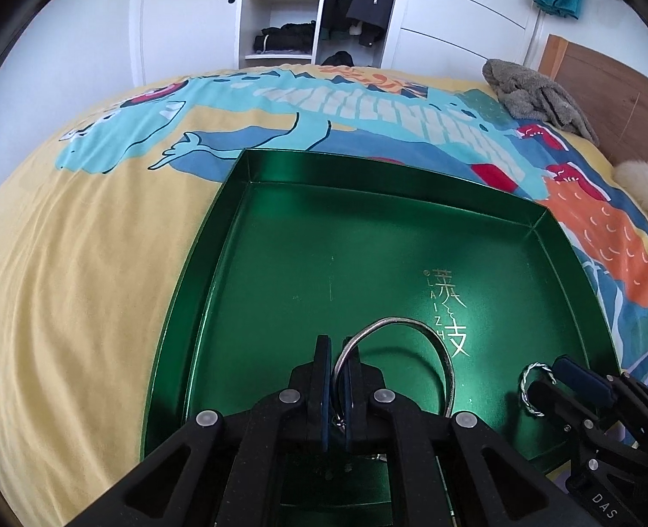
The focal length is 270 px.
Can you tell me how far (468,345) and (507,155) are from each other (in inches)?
15.25

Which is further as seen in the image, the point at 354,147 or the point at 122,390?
the point at 354,147

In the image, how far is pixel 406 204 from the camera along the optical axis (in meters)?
0.21

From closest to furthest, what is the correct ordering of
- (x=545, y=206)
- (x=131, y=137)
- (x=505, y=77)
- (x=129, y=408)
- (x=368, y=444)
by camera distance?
(x=368, y=444) < (x=129, y=408) < (x=545, y=206) < (x=131, y=137) < (x=505, y=77)

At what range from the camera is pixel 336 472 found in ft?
0.30

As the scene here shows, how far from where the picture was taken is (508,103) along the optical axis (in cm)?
45.6

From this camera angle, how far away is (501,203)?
0.677 feet

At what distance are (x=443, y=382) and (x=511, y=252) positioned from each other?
0.15 metres

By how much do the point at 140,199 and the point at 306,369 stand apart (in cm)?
20.4

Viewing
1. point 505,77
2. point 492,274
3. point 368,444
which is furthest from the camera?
point 505,77

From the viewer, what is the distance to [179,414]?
0.311ft

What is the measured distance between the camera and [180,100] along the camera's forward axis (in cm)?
37.3

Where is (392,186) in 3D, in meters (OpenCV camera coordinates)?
(0.055, -0.064, 0.206)

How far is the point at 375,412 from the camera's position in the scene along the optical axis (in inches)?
2.82

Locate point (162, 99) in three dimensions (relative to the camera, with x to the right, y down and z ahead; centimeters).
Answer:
(-34.1, -34.4, 39.9)

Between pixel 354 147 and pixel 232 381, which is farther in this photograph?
pixel 354 147

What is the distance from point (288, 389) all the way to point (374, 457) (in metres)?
0.06

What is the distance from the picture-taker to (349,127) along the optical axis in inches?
11.56

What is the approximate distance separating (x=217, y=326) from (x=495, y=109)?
0.77 metres

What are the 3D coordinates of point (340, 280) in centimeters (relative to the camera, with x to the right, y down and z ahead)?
(1.0, 1.0, 15.7)

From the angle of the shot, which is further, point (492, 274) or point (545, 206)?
point (545, 206)

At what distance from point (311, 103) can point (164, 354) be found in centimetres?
38.8

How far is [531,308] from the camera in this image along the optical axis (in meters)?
0.16
